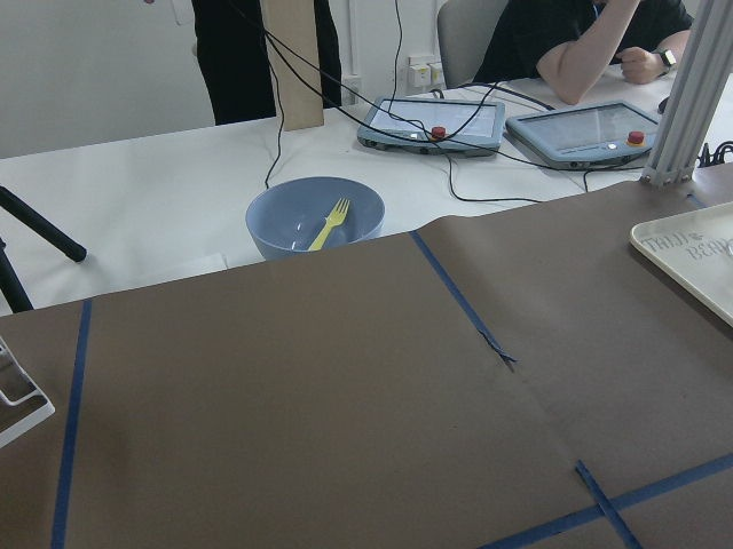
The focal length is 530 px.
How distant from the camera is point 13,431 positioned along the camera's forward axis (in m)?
0.461

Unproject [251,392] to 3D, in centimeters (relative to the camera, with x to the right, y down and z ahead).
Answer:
(-10.8, 10.8, 49.8)

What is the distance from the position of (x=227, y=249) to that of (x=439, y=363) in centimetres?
45.7

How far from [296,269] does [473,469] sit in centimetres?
31.4

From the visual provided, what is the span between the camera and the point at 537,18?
4.168 ft

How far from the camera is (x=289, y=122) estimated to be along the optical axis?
116.7 cm

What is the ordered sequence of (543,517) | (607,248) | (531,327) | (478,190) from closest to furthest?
(543,517) → (531,327) → (607,248) → (478,190)

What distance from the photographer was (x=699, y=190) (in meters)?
0.750

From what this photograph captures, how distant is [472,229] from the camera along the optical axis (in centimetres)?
68.7

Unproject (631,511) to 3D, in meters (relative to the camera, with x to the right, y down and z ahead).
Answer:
(0.200, 0.178, 0.402)

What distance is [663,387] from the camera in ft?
1.615

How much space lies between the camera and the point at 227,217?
3.005 ft

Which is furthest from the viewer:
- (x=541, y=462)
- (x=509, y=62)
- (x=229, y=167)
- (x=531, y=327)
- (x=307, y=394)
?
(x=509, y=62)

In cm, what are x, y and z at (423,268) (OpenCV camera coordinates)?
(6.7, -1.1, 63.4)

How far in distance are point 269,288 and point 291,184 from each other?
0.249 m

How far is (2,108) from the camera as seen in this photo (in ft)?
6.735

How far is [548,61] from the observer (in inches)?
48.91

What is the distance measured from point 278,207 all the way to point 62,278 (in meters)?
0.343

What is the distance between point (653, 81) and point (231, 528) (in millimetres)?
1420

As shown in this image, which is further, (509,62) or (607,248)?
(509,62)

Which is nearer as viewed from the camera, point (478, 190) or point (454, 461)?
point (454, 461)

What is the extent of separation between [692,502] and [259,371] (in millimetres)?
380

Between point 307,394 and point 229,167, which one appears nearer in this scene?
point 307,394
